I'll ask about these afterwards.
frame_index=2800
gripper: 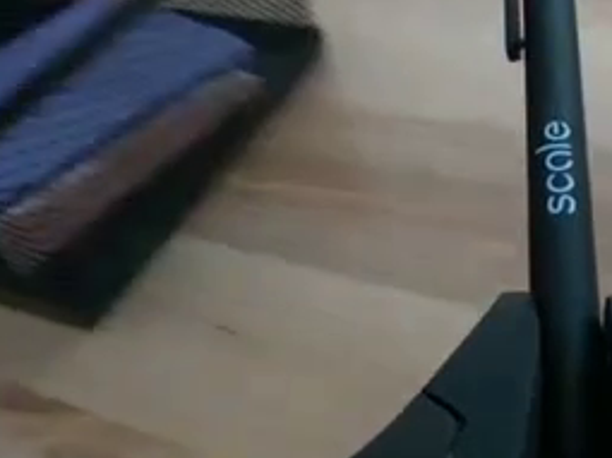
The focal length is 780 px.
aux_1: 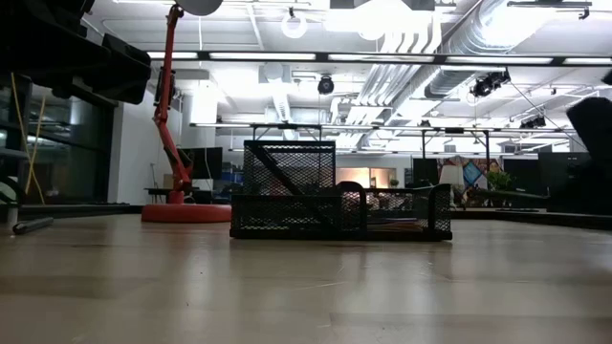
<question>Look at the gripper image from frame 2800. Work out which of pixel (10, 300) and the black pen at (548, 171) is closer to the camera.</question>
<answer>the black pen at (548, 171)</answer>
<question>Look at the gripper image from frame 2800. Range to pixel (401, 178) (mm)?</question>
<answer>187 millimetres</answer>
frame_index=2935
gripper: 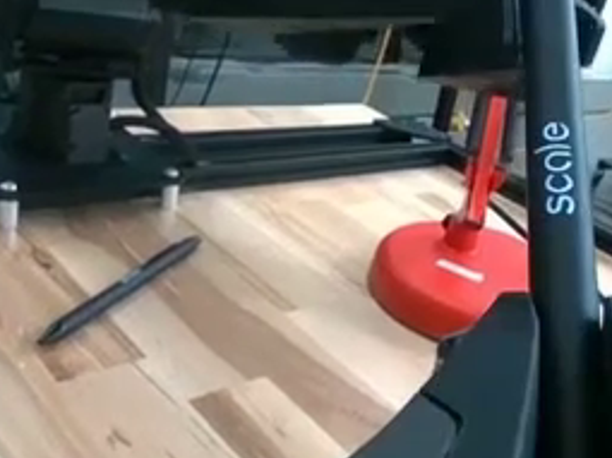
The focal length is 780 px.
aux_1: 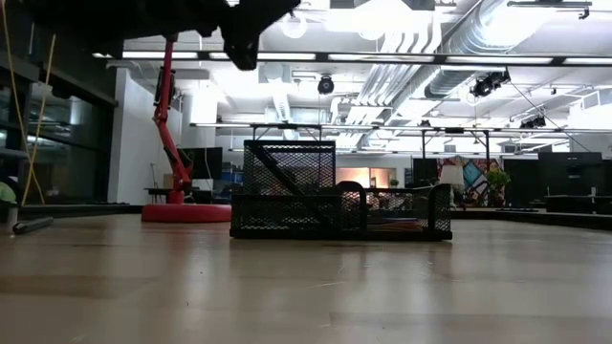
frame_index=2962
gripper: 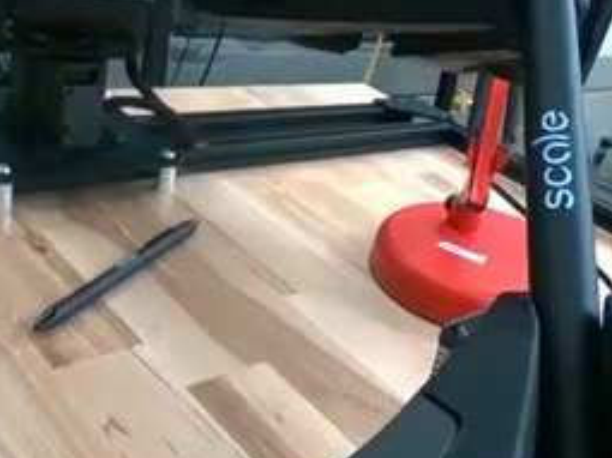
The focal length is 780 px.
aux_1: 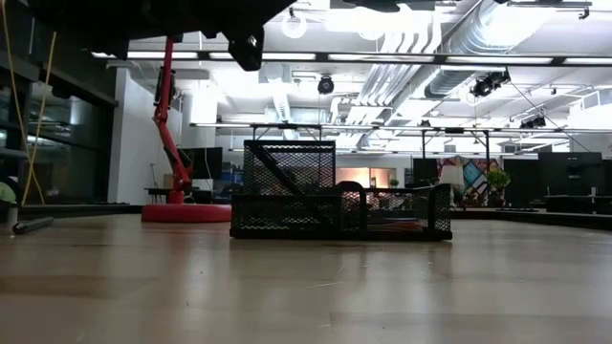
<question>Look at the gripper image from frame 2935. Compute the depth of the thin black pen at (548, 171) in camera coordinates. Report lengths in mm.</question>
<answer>103 millimetres</answer>
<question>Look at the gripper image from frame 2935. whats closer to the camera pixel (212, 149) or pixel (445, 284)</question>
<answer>pixel (445, 284)</answer>
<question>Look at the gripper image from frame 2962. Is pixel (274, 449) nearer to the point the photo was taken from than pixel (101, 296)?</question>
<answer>yes</answer>
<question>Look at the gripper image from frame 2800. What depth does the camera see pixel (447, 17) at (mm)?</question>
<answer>231 millimetres</answer>
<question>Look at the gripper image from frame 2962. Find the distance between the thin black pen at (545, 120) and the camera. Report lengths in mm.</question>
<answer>106 millimetres</answer>
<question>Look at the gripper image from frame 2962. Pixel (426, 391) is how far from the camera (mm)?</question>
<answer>75 millimetres</answer>
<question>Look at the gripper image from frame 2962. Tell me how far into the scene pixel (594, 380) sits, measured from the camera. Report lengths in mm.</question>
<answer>87 millimetres</answer>
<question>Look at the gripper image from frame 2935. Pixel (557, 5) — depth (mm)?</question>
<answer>117 millimetres</answer>
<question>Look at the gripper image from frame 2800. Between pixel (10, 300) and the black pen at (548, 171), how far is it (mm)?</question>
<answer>134 millimetres</answer>
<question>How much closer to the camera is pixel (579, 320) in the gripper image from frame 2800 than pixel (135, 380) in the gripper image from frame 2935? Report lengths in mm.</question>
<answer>319 millimetres</answer>
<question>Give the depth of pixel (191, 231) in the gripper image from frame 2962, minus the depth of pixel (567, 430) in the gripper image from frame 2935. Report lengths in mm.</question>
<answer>444 millimetres</answer>
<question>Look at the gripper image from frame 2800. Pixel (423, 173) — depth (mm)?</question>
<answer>185 millimetres</answer>
